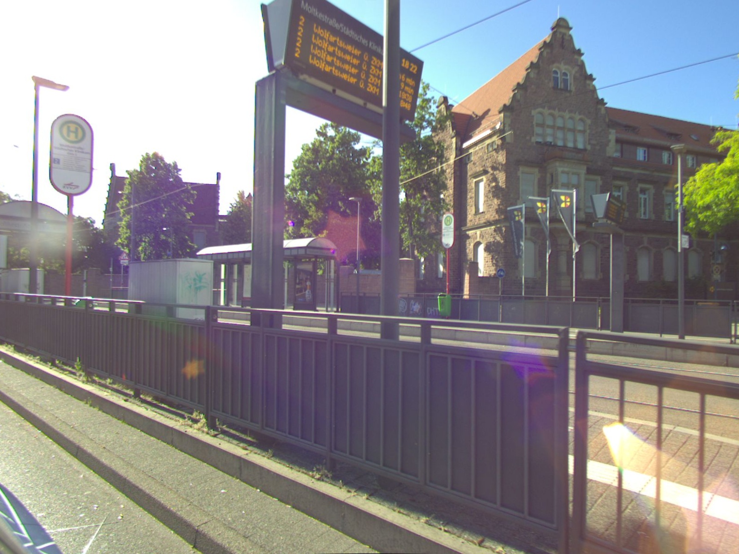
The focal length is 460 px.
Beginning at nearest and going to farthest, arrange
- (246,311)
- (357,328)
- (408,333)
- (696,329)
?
(246,311) → (696,329) → (408,333) → (357,328)

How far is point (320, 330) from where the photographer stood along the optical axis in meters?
15.9

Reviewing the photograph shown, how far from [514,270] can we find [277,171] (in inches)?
1203

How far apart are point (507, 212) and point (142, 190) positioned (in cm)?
3843

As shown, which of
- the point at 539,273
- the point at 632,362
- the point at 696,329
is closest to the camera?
the point at 632,362

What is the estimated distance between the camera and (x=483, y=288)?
31.5 meters

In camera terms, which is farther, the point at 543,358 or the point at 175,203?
the point at 175,203

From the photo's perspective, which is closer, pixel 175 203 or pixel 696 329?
pixel 696 329

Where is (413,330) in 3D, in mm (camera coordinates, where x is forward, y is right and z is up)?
(13590, 1306, -1542)

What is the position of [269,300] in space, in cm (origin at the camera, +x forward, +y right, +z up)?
(333, -72, -17)

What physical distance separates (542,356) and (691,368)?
2668 millimetres

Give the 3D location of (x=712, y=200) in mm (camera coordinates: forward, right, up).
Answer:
(18563, 13960, 3039)

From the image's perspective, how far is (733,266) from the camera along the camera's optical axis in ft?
129

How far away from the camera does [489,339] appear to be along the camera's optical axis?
1199 centimetres

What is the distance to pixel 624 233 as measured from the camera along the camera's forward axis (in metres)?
11.9

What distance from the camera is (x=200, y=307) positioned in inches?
170

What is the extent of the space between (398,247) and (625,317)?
1145 centimetres

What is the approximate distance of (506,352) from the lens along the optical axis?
10.6 m

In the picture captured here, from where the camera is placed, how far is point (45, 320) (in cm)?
672

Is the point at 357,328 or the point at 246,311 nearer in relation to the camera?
the point at 246,311

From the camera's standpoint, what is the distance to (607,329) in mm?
12170

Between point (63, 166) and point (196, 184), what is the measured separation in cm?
7790

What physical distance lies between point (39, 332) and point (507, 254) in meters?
28.9
